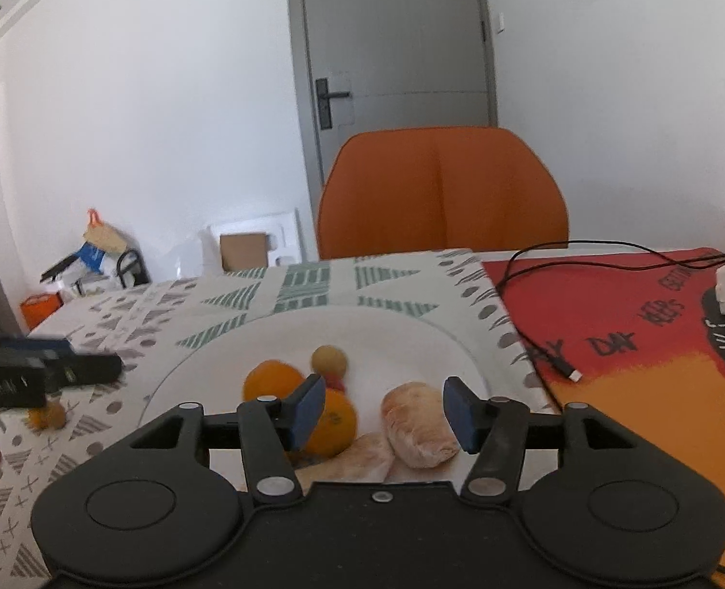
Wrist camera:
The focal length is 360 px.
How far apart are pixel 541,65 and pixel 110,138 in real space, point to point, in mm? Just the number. 1984
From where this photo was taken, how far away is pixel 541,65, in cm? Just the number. 91.5
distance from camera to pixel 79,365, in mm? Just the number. 133
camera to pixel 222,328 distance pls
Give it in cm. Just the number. 33.5
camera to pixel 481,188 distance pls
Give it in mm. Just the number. 654
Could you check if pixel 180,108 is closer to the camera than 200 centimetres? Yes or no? Yes.
